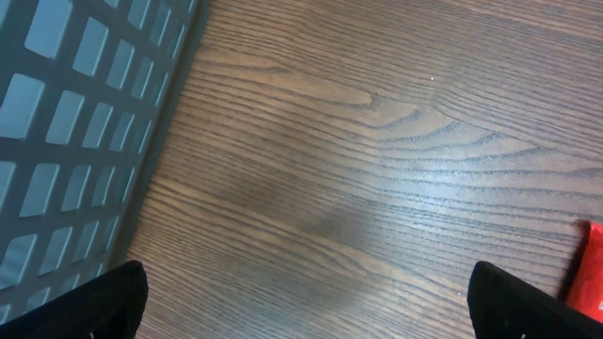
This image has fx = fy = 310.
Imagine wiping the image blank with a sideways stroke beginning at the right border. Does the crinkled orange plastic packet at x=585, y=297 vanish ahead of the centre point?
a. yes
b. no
a.
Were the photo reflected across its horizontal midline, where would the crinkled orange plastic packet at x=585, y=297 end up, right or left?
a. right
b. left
a.
